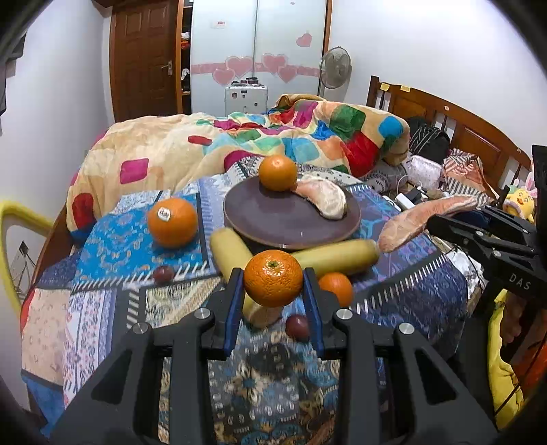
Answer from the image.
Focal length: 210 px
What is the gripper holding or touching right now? The gripper's dark fingers appear to be holding a round orange fruit between their tips.
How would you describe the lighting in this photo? Bright and fairly even
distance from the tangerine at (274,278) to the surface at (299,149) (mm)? 603mm
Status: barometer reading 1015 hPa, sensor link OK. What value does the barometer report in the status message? 1015 hPa
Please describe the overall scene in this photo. A bedroom has a bed covered with patterned fabrics, with a dark round plate and several fruit-like items laid out on it. Behind the bed are a wooden door, a mirrored or glossy panel decorated with pink hearts, and a fan. Another dark gripper reaches in from the right side near a long brownish object.
